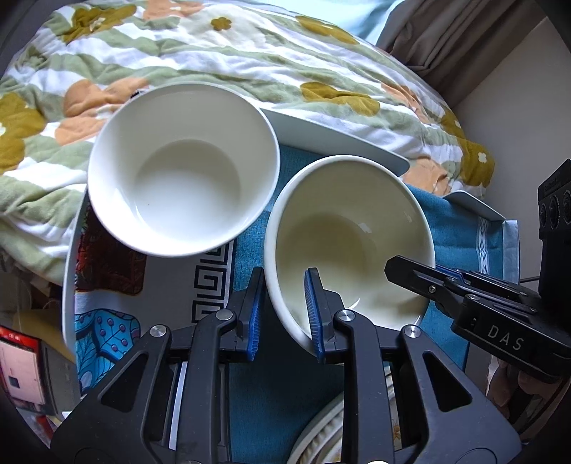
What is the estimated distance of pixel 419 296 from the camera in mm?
117

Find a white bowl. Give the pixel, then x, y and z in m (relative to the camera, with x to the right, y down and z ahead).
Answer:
[182,167], at (-0.076, -0.038, 0.146)

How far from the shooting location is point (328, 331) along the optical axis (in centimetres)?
7.1

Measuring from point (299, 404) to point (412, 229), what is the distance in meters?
0.15

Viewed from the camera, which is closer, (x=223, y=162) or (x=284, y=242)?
(x=284, y=242)

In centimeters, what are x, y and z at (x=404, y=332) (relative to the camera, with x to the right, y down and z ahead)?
(4.2, 4.0, 6.3)

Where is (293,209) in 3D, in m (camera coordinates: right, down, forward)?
(0.004, -0.005, 0.121)

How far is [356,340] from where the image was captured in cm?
6.1

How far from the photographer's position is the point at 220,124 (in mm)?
136

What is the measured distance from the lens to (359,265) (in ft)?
0.50

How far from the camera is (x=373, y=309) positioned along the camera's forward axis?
132 millimetres

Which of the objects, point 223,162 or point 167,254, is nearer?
point 167,254

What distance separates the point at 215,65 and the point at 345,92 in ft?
1.14

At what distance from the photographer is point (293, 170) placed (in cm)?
17.6

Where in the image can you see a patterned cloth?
(106, 321)

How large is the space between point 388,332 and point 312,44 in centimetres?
79.0

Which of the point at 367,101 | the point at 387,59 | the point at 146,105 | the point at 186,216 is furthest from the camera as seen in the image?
the point at 387,59

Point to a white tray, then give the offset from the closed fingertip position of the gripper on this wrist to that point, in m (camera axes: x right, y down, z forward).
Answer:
[339,137], offset (0.045, -0.103, 0.043)

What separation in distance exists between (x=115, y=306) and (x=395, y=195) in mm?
201

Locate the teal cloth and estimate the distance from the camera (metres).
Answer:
(460,228), 0.247 metres

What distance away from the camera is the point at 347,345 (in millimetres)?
64

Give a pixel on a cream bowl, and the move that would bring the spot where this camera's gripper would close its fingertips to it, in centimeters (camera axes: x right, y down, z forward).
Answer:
[342, 228], offset (4.0, -2.8, 2.0)
